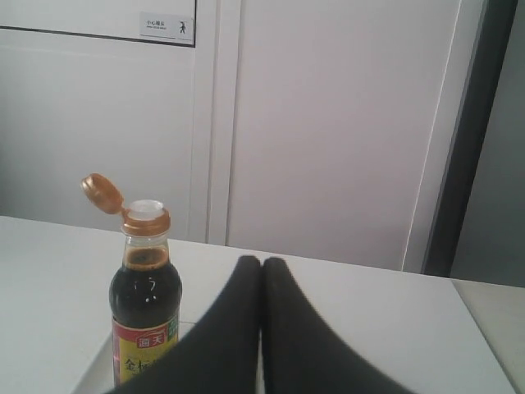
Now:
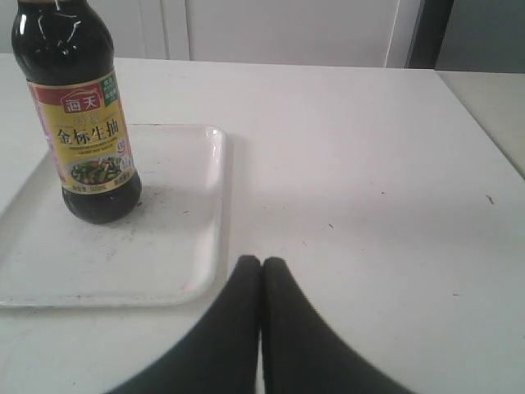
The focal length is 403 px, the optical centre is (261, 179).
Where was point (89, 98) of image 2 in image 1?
[157, 337]
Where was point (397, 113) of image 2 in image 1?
[413, 327]
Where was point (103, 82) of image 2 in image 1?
[170, 323]
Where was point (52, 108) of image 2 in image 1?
[127, 343]
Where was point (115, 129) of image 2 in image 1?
hidden
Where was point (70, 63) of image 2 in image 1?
[150, 312]
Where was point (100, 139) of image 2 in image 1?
hidden
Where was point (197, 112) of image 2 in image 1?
hidden
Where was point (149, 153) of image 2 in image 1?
hidden
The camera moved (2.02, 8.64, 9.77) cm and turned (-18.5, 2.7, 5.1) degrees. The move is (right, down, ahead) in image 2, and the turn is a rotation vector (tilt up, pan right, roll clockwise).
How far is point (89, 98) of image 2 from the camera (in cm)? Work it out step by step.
Match in image 1: (157, 337)
Lens distortion: small
With the camera's turn undone = (157, 337) rotated by (18.5, -2.7, -5.1) degrees = (153, 209)
Shift in y = 209 − 98 = 111 px
Pixels from centre = 209 − 179 = 30 px
Depth = (focal length × move down − pixels from centre × move ahead) ÷ shift = (403 × 8.64 − 30 × 9.77) ÷ 111 = (3481.92 − 293.1) ÷ 111 = 3188.82 ÷ 111 = 28.7 cm
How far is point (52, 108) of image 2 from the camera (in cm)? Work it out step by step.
Match in image 1: (127, 343)
Lens distortion: small
With the camera's turn undone = (127, 343) rotated by (18.5, -2.7, -5.1) degrees = (125, 217)
Shift in y = 217 − 108 = 109 px
Pixels from centre = 217 − 179 = 38 px
Depth = (focal length × move down − pixels from centre × move ahead) ÷ shift = (403 × 8.64 − 38 × 9.77) ÷ 109 = (3481.92 − 371.26) ÷ 109 = 3110.66 ÷ 109 = 28.5 cm
